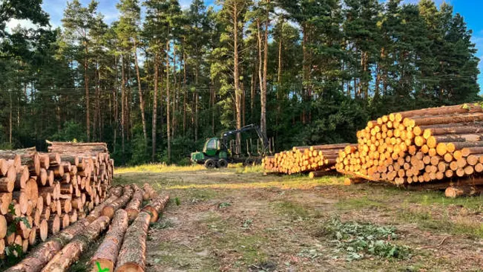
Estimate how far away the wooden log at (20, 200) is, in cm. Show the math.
Edge pixels: (20, 190), (22, 214)
Actual size: about 31.3 cm
Size in the image = sqrt((22 - 20)^2 + (214 - 190)^2) = 24 px
Focal length: about 310 px
Depth = focal length * actual size / size in the image = 310 * 31.3 / 24 = 404.3 cm
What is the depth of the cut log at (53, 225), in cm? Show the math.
Edge pixels: (54, 214), (54, 234)
Actual size: about 31.5 cm
Size in the image = 234 - 214 = 20 px
Depth = focal length * actual size / size in the image = 310 * 31.5 / 20 = 488.2 cm
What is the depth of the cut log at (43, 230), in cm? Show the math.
Edge pixels: (43, 219), (43, 241)
Actual size: about 32.3 cm
Size in the image = 241 - 219 = 22 px
Depth = focal length * actual size / size in the image = 310 * 32.3 / 22 = 455.1 cm
